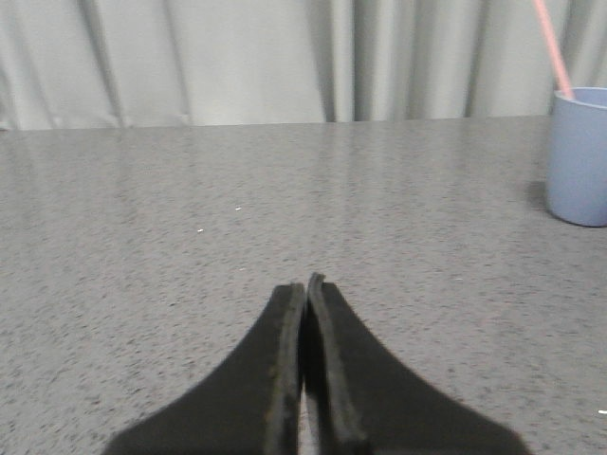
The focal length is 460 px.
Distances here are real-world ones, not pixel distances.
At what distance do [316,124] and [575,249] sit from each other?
0.40m

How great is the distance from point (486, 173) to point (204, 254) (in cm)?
32.1

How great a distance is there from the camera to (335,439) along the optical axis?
0.07m

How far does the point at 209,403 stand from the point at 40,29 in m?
0.66

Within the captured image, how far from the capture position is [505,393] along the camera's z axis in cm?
24.1

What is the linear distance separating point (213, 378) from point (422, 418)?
3.2 centimetres

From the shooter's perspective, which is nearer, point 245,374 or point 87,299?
point 245,374

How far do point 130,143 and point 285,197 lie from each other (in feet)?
0.85

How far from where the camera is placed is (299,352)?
0.10m

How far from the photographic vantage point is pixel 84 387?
0.24 meters

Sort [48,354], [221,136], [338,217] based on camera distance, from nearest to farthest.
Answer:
[48,354] < [338,217] < [221,136]

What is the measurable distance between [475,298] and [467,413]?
0.871 ft

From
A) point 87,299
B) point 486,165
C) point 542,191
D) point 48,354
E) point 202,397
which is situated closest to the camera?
point 202,397

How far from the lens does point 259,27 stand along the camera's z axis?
61.9 cm

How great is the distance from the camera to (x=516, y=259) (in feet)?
1.17

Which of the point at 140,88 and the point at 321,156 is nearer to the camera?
the point at 321,156

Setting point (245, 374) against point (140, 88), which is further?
point (140, 88)

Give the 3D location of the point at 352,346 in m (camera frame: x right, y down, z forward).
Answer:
(0.009, 0.026, 0.085)

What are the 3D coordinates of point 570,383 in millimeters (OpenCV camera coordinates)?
(140, 93, 246)

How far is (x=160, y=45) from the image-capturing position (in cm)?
61.2

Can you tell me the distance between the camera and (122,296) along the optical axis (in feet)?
1.03

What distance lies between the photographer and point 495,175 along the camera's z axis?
50.3 centimetres

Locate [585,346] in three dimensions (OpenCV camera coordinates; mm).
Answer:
(163, 81, 271)
